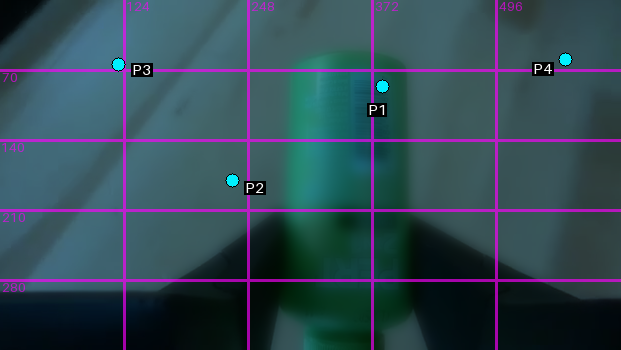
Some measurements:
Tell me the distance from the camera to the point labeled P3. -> 7.0 inches.
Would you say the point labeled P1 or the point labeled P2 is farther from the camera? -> The point labeled P2.
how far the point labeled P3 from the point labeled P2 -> 3.7 inches.
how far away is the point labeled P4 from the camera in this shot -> 7.8 inches.
